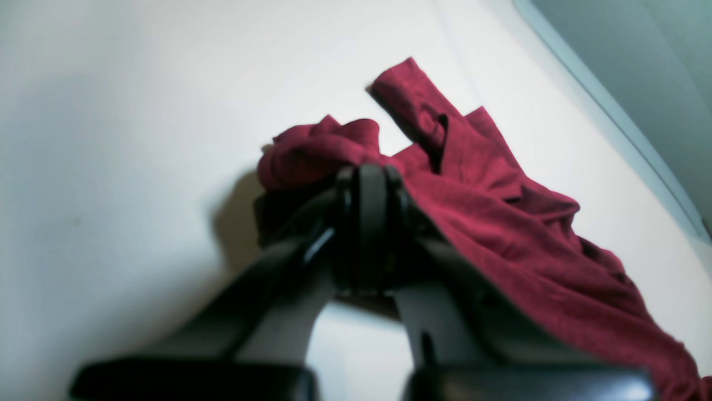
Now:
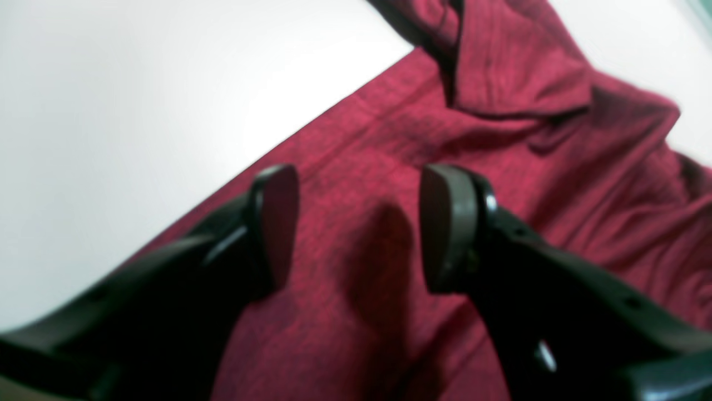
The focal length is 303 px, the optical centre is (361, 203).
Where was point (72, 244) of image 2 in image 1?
[190, 253]
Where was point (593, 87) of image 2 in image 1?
[522, 185]
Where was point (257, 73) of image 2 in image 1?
hidden
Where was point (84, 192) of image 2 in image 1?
[201, 219]
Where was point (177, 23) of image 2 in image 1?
[267, 115]
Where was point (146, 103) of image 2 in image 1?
[244, 164]
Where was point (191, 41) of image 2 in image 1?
[274, 128]
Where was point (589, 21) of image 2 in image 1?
[520, 142]
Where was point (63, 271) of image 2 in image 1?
[182, 271]
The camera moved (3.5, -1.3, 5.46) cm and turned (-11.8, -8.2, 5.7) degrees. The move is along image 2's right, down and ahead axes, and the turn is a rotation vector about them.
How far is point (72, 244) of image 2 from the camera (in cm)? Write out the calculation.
Match in image 1: (190, 253)
Lens distortion: small
Corrected for the turn = (190, 253) rotated by (11.8, 8.2, -5.7) degrees = (248, 202)
Parallax in x = 248 - 72 = 176 px
Pixels from centre = 248 - 361 = -113 px
Depth = (focal length × move right - pixels from centre × move ahead) / parallax = (303 × 3.5 - (-113) × 5.46) / 176 = (1060.5 - (-616.98)) / 176 = 1677.48 / 176 = 9.5 cm
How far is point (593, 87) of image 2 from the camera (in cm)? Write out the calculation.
Match in image 1: (522, 185)
Lens distortion: small
Corrected for the turn = (522, 185) rotated by (11.8, 8.2, -5.7) degrees = (585, 95)
Parallax in x = 585 - 593 = -8 px, too small to triangulate
Depth ≈ 16.2 cm
